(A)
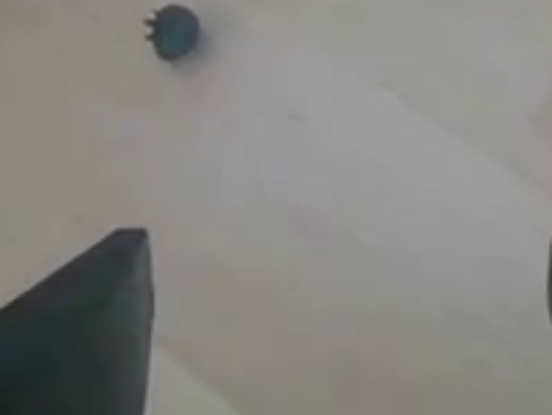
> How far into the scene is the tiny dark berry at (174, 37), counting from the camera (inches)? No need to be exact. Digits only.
10
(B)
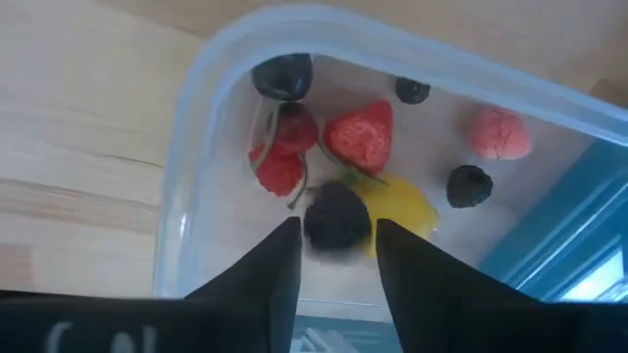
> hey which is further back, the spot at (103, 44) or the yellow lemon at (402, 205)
yellow lemon at (402, 205)
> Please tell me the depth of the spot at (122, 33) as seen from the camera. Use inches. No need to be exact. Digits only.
5
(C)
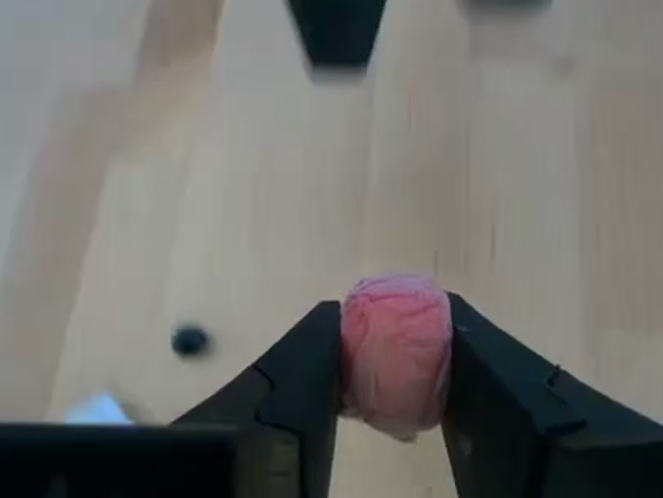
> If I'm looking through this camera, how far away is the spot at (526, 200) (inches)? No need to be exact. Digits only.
9
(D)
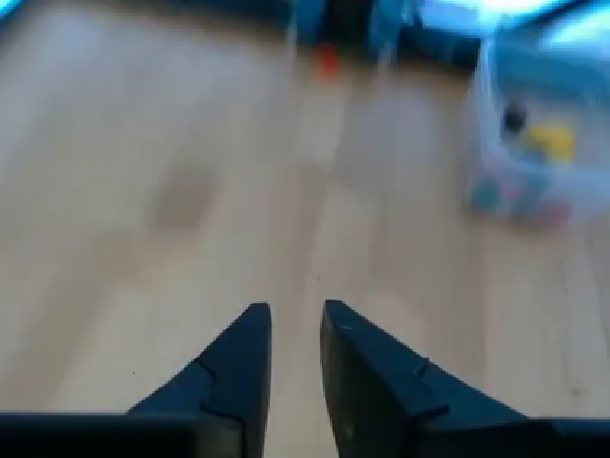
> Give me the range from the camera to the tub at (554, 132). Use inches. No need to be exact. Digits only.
18
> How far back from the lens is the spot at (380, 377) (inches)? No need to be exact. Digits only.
3
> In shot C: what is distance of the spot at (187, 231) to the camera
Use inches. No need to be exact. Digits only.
10
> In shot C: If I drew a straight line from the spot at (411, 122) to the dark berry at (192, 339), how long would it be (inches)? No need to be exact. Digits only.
5
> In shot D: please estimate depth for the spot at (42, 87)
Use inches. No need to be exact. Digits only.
17
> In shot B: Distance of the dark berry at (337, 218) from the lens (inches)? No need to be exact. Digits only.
4
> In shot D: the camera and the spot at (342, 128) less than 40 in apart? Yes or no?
Yes.
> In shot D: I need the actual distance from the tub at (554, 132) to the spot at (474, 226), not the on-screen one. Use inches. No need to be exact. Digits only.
5
